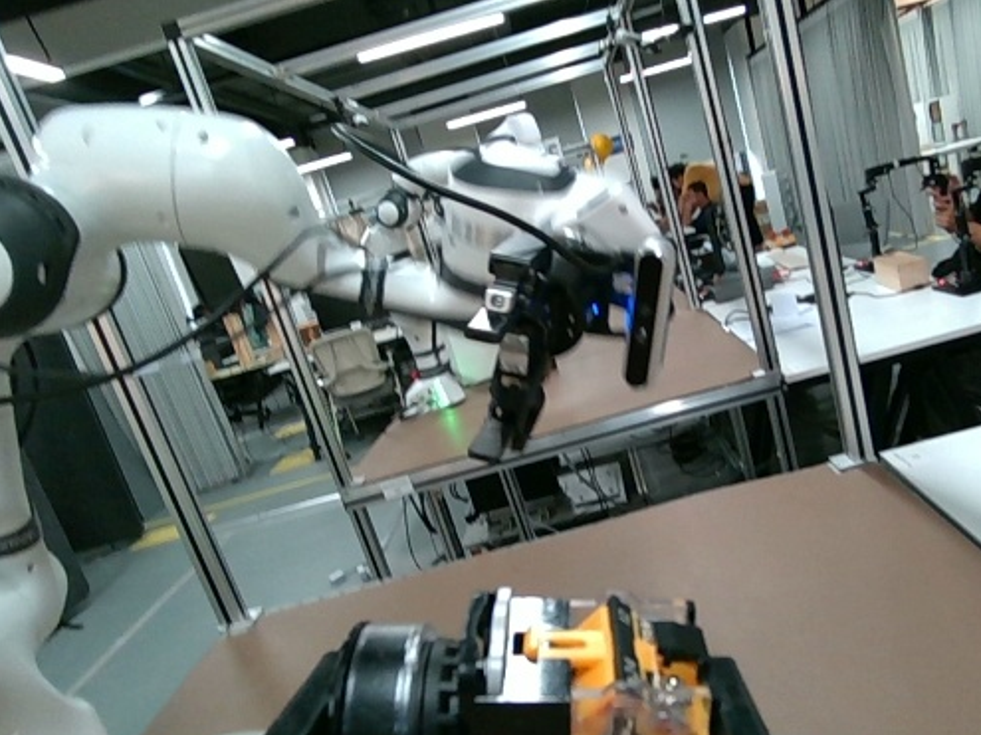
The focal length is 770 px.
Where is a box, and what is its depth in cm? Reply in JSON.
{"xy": [902, 270], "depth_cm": 254.7}
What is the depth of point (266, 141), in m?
0.585
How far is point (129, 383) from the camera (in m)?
1.291
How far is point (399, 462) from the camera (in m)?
2.167
